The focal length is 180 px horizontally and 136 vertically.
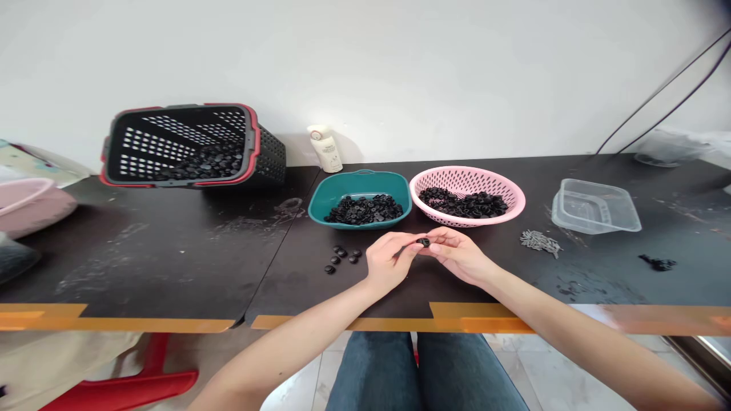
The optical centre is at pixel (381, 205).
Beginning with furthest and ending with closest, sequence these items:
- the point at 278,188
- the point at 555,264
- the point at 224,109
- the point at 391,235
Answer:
the point at 278,188, the point at 224,109, the point at 555,264, the point at 391,235

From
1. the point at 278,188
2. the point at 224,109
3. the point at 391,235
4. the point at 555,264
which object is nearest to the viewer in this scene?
the point at 391,235

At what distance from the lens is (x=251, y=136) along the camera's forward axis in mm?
399

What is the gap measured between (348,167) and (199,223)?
47.5 centimetres

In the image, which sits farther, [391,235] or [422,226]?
[422,226]

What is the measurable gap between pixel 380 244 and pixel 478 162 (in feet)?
1.698

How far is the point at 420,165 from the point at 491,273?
508 millimetres

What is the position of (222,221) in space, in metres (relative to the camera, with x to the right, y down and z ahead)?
(-0.418, 0.057, 0.475)

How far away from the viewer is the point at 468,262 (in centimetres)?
24.9

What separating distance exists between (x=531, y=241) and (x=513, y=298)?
194 millimetres

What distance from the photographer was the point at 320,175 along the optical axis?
621mm

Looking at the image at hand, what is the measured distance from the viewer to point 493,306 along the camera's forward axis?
0.290 meters

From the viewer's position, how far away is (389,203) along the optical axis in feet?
1.467

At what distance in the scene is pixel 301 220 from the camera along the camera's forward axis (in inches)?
17.78

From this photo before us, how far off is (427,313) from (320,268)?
211 mm

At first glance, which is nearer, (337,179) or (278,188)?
(337,179)

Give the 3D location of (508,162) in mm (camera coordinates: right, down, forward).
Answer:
(402, -181, 571)

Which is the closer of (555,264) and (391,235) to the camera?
(391,235)

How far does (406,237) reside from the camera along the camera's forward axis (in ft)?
0.820

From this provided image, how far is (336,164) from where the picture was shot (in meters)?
0.593

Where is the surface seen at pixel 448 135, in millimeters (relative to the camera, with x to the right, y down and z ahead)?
(218, -300, 584)

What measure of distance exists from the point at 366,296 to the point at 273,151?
1.723 ft

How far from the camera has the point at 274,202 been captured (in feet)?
1.690
